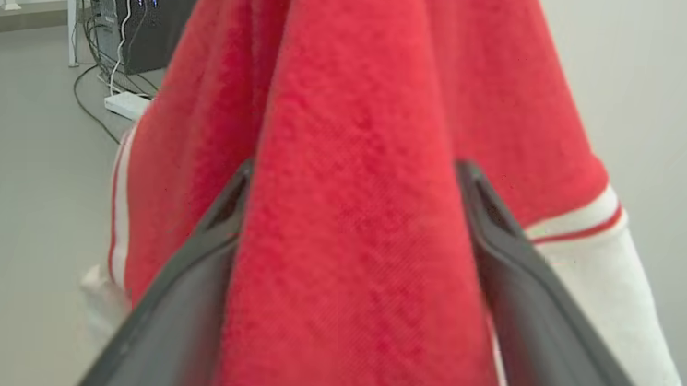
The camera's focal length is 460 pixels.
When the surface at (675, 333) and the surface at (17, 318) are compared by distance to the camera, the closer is the surface at (675, 333).
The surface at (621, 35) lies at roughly 499 mm from the camera.
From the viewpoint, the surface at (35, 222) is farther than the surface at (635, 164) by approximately 431 mm.
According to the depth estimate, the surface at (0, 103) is 1462 mm from the camera.
